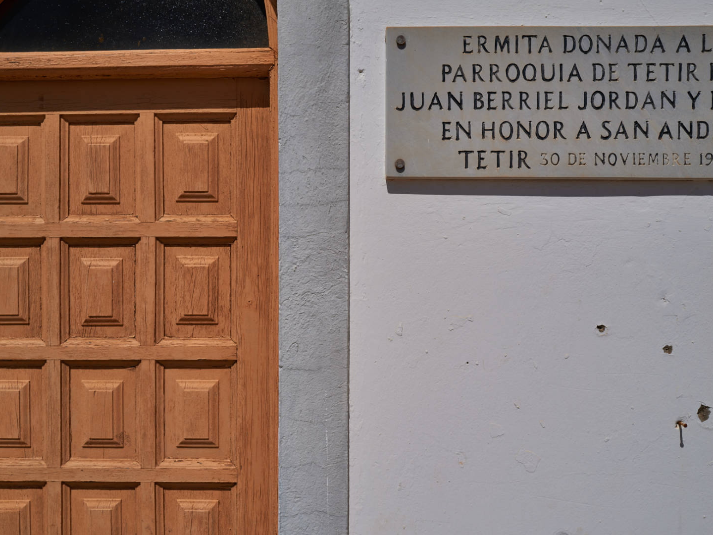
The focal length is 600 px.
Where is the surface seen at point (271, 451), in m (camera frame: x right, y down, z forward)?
(-0.30, 0.66, 2.13)

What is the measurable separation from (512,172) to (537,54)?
0.38 meters

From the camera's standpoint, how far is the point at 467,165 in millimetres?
1885

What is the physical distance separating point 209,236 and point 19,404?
931 mm

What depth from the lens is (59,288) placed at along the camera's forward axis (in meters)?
2.14

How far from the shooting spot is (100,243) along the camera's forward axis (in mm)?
2154

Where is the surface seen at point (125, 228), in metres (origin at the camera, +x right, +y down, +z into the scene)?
(-0.83, -0.14, 2.13)

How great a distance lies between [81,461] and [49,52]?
1482 mm

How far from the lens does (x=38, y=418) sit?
7.07ft

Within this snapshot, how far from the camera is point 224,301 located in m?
2.15

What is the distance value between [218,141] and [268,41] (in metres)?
0.40

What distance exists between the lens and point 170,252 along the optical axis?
2151 mm

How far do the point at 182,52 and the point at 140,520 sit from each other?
1683 millimetres

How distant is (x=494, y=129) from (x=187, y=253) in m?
1.15

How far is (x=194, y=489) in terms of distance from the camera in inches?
84.7

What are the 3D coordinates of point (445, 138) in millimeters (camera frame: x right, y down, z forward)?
(280, -407, 1889)

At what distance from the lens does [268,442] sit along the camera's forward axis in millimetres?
2128

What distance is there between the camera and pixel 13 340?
2.16m
